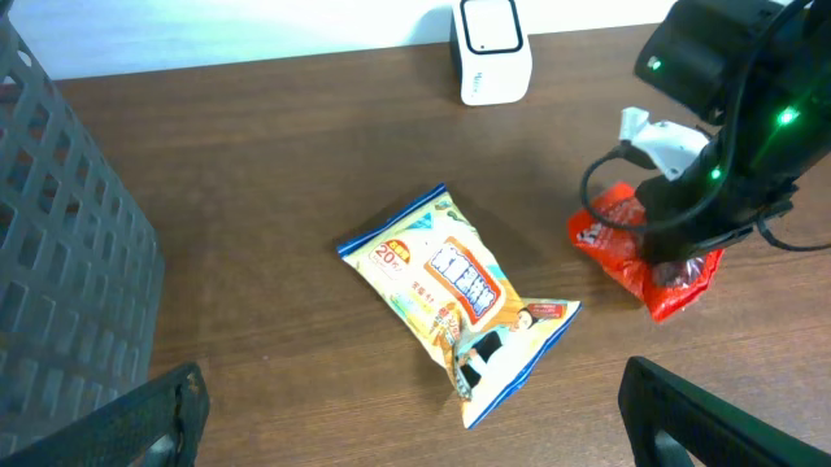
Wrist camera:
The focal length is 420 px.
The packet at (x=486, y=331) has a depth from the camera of 36.2 centimeters.
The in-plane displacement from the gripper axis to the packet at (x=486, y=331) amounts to 6.0 centimeters right and 16.1 centimeters down.
